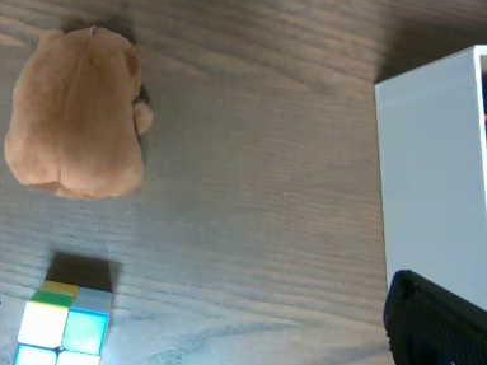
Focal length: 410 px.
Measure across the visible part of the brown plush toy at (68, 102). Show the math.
True size ≈ 9.5 cm
Edge pixels: (13, 93), (153, 117)
Apparent size = √((153 - 13)² + (117 - 93)²) = 142 px
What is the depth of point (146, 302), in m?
0.305
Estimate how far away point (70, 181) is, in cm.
23.8
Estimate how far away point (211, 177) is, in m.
0.318
